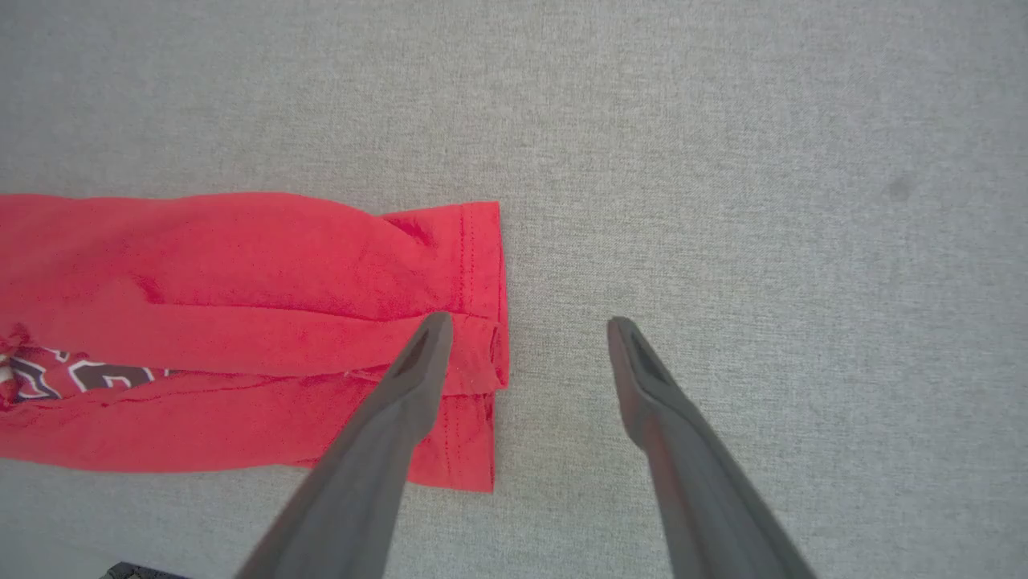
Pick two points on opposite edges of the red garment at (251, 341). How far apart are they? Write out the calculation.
Actual span ≈ 12.8 cm
Opposite edges: (246, 466), (258, 193)
Apparent span = √((258 - 246)² + (466 - 193)²) = 273 px
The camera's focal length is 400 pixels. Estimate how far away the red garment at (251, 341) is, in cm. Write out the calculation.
Depth = focal length · actual span / apparent span = 400 · 12.8 / 273 = 18.8 cm
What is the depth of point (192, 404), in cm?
18.5
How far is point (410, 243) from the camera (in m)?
0.171
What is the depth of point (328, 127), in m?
0.201
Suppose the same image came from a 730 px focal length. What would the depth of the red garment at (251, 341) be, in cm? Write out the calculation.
Depth = focal length · actual span / apparent span = 730 · 12.8 / 273 = 34.2 cm
